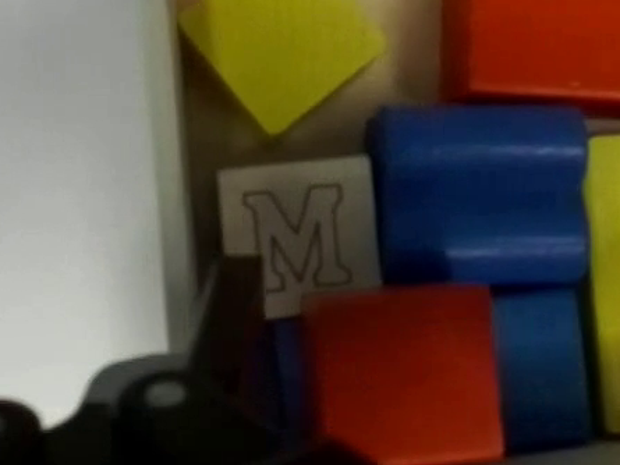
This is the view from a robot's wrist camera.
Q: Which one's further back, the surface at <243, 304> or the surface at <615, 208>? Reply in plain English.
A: Comparing the surface at <243, 304> with the surface at <615, 208>, the object at greater depth is the surface at <615, 208>.
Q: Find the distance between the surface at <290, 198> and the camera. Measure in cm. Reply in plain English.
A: Relative to the camera, the surface at <290, 198> sits at a depth of 20.4cm.
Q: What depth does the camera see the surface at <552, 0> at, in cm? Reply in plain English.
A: From the viewpoint of this photo, the surface at <552, 0> is 20.5cm away.
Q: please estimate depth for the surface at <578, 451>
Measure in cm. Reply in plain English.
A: Along the camera's viewing axis, the surface at <578, 451> is 19.8cm out.
